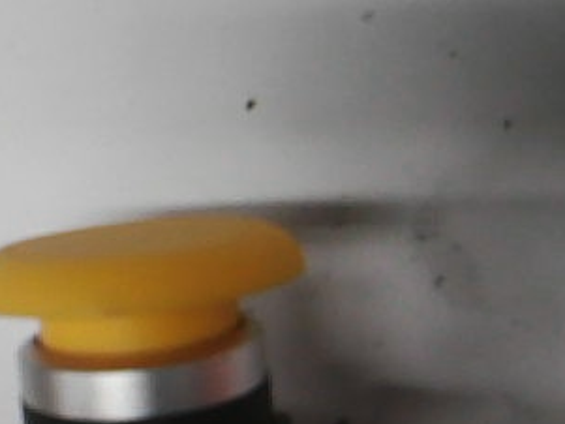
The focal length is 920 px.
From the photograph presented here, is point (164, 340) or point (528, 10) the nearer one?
point (164, 340)

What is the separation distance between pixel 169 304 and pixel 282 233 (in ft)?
0.087

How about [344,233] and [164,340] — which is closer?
[164,340]

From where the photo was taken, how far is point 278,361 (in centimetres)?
14.2

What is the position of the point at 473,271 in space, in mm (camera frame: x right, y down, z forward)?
(27, 9, 137)

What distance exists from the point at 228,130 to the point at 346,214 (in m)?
0.022

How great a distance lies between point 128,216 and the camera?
14.4 centimetres

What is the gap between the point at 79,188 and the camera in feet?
0.475

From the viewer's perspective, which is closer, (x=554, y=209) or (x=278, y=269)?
(x=278, y=269)

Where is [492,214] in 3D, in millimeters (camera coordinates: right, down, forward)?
(29, 1, 136)

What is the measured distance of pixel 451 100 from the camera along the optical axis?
0.443 feet

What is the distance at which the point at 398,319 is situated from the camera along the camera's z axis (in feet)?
0.455

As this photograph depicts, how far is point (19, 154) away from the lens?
0.479ft

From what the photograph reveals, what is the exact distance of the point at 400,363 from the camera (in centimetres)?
13.9

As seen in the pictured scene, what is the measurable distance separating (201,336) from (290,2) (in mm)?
57

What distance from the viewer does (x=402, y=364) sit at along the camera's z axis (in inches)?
5.48

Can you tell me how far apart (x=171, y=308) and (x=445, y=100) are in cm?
5.6

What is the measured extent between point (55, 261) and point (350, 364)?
0.181ft

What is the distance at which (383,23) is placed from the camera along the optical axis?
136 millimetres

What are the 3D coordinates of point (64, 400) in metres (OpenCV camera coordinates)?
(-0.024, 0.020, 0.097)
